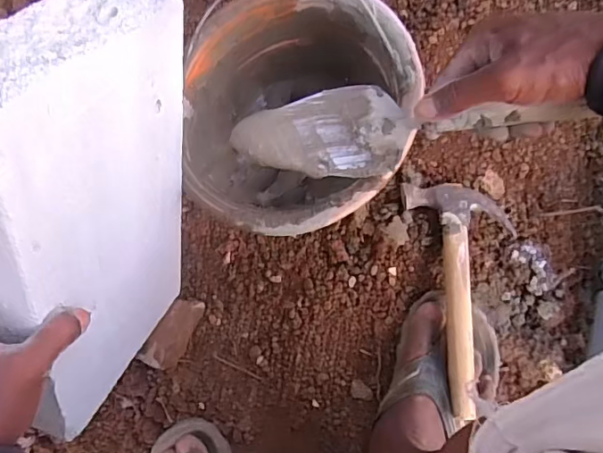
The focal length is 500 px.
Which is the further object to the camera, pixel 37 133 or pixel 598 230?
pixel 598 230

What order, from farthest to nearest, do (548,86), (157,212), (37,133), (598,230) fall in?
(598,230), (157,212), (548,86), (37,133)

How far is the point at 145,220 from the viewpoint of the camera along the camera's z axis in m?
0.45

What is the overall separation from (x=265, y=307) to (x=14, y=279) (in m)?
0.35

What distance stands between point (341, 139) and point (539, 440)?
25.2 centimetres

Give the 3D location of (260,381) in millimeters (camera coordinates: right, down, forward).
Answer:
(-52, 192, 635)

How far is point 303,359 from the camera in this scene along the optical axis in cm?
62.0

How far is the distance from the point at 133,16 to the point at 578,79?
0.30 metres

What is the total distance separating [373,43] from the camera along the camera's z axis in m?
0.51

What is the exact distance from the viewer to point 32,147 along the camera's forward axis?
0.27m

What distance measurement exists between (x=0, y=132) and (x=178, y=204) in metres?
0.26

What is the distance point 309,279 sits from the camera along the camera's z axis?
0.62m

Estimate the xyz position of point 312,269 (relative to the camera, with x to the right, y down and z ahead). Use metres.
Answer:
(0.012, 0.052, 0.624)

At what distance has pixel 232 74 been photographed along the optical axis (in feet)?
1.85

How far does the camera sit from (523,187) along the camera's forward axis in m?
0.64

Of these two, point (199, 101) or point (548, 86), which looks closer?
point (548, 86)

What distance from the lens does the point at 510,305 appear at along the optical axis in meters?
0.61

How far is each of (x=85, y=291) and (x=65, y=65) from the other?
18.0 cm

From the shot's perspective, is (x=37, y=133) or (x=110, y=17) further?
(x=110, y=17)

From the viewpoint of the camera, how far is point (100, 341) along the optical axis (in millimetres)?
439

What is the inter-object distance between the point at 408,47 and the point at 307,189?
8.01 inches

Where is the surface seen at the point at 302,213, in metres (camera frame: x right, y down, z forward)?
(0.000, -0.012, 0.459)

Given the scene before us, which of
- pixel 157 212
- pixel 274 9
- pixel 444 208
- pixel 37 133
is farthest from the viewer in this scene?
pixel 444 208
